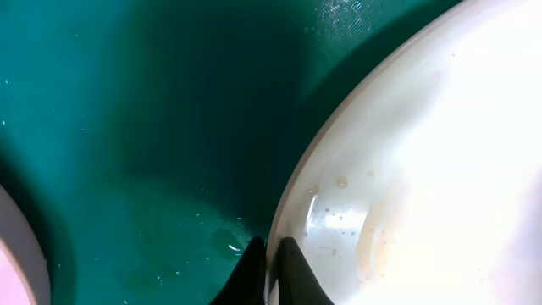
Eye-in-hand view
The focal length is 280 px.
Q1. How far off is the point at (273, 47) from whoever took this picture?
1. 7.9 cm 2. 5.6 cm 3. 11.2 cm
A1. 1

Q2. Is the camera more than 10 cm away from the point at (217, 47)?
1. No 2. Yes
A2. 1

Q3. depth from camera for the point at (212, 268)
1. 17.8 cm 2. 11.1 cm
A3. 2

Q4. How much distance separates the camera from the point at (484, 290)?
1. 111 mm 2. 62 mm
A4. 1

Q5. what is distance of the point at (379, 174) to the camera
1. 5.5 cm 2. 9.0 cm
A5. 2

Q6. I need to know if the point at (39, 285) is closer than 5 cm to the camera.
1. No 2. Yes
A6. 1

